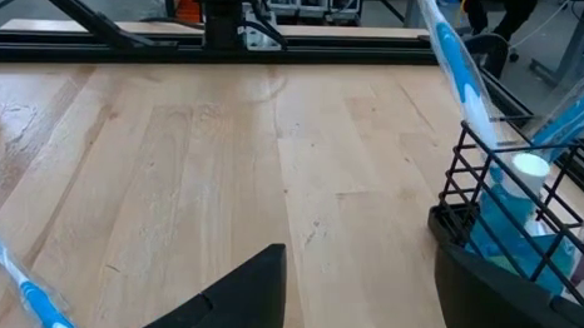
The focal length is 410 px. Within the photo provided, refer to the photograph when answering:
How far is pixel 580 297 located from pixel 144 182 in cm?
33.9

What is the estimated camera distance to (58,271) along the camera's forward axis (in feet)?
0.95

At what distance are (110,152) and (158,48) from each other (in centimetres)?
23.0

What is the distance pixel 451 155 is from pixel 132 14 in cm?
304.4

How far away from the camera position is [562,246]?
0.21 m

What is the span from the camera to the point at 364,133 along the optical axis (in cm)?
46.0

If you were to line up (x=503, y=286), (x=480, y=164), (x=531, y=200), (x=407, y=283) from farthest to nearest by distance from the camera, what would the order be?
(x=480, y=164) > (x=407, y=283) > (x=531, y=200) > (x=503, y=286)

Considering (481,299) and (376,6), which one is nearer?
(481,299)

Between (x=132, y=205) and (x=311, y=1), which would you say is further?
(x=311, y=1)

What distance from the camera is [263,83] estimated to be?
0.56 metres

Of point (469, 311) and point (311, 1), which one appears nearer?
point (469, 311)

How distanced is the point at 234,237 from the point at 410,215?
0.15 meters

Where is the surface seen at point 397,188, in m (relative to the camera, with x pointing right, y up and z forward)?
(0.101, -0.023, 0.380)

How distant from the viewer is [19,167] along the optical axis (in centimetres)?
39.0

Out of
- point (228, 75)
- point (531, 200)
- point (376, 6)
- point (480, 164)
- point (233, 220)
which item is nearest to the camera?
point (531, 200)

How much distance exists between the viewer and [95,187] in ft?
1.21

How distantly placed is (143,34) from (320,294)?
1.676 feet

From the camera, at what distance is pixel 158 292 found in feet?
0.91

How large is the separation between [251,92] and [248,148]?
0.14 meters

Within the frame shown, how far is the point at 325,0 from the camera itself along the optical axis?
2.12m

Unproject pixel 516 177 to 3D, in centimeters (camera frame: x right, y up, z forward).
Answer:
(13.5, -0.8, 23.2)

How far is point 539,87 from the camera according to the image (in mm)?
2591

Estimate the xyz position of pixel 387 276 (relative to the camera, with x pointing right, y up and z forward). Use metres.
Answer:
(0.072, -0.084, 0.293)
